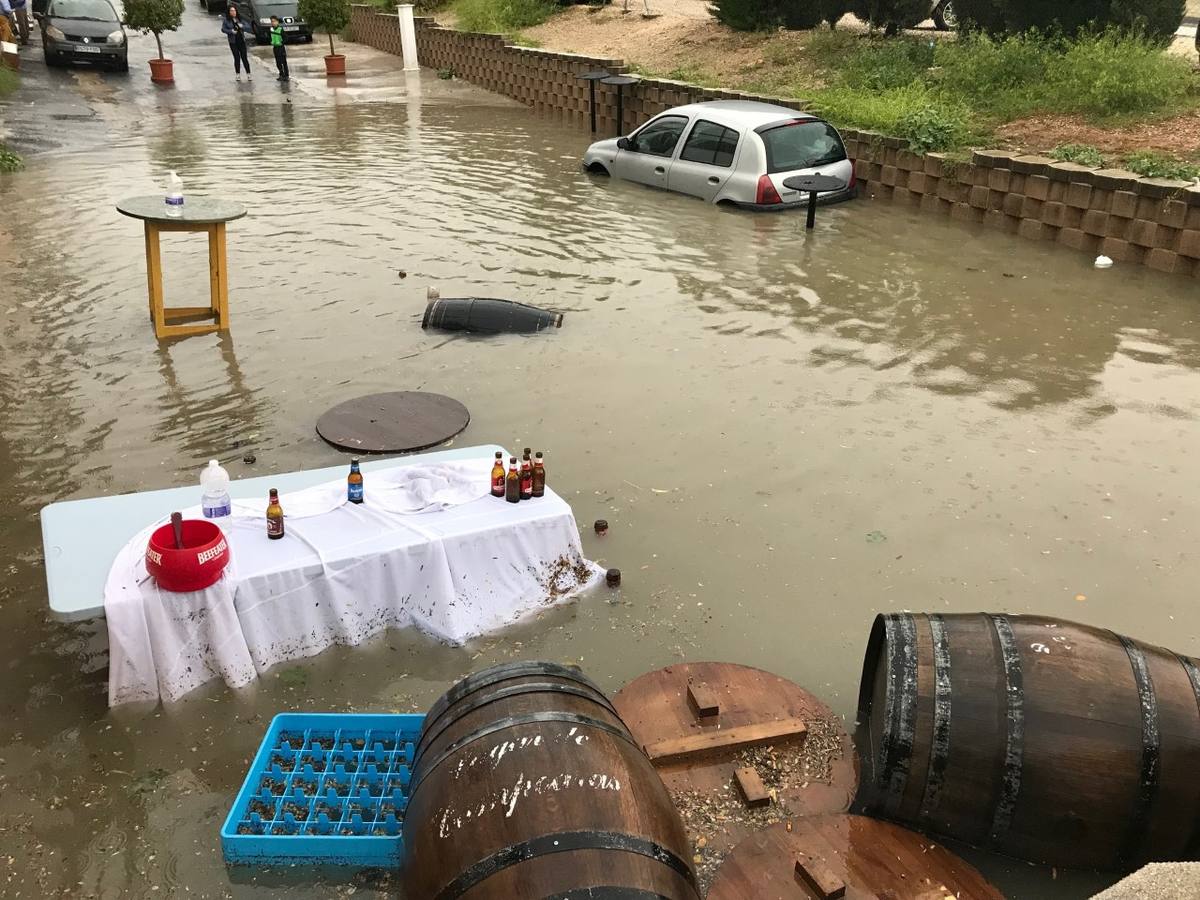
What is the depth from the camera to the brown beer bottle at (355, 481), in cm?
492.6
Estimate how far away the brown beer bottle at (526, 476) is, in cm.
512.1
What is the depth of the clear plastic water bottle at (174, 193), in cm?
802.3
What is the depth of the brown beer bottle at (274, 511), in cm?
460.2
